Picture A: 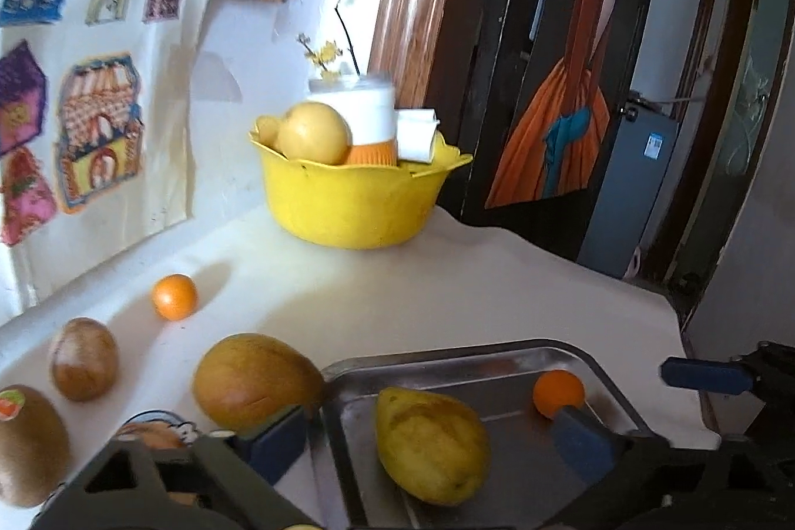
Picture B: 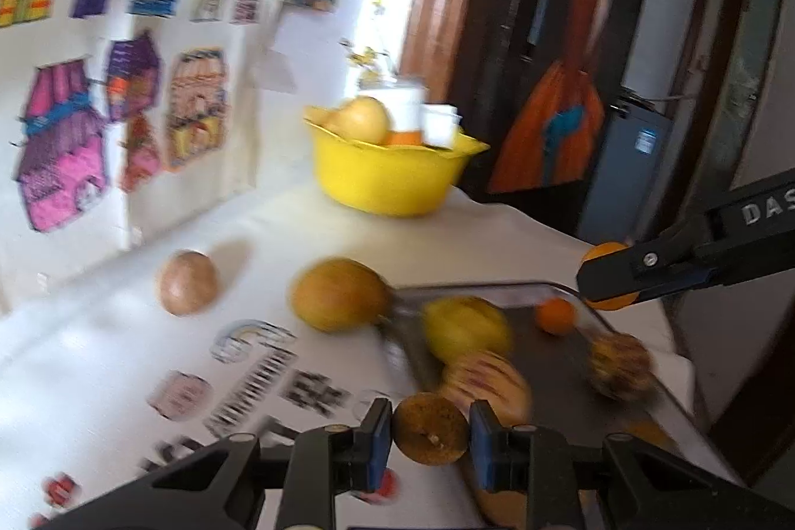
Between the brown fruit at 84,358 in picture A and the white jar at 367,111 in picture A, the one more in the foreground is the brown fruit.
